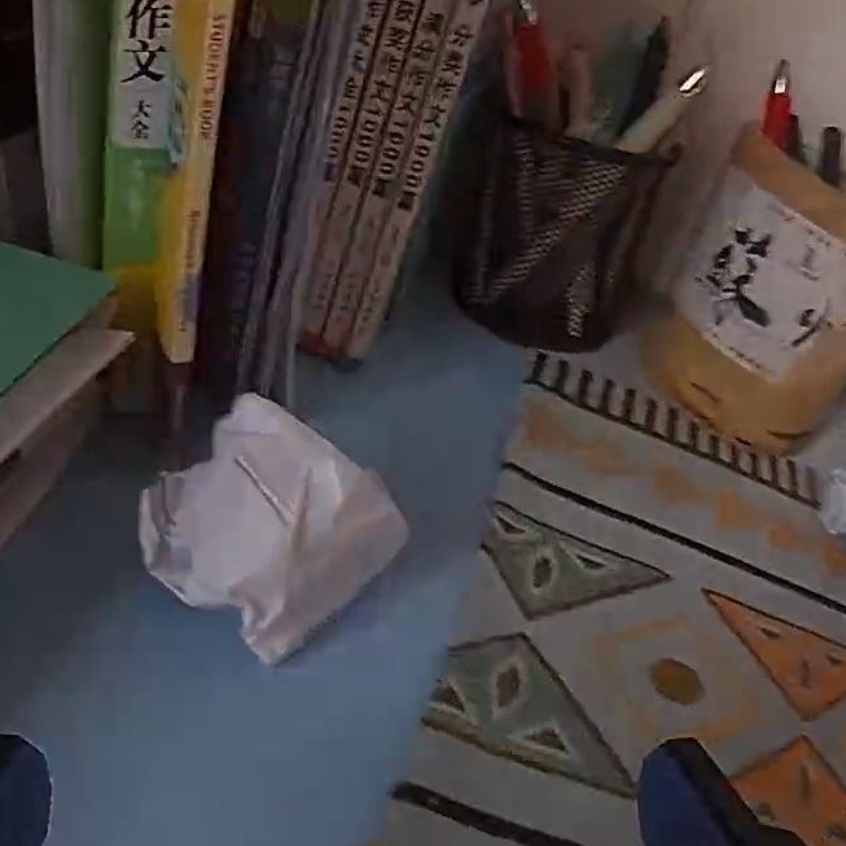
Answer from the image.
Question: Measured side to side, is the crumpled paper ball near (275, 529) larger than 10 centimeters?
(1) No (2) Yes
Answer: 1

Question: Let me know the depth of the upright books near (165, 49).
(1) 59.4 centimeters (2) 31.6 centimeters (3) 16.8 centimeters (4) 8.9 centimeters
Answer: 3

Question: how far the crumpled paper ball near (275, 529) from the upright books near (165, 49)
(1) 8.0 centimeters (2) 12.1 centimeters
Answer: 2

